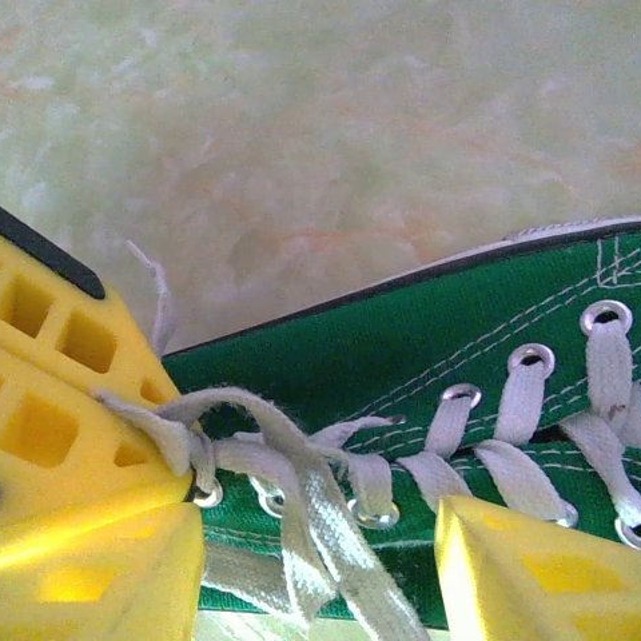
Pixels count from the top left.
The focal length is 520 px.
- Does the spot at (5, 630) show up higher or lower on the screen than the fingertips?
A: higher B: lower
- B: lower
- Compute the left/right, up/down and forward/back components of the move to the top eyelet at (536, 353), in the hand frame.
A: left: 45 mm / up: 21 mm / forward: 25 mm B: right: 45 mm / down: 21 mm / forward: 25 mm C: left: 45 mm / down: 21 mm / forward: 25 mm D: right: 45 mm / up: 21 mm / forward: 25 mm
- D: right: 45 mm / up: 21 mm / forward: 25 mm
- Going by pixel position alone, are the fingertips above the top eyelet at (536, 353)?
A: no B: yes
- A: no
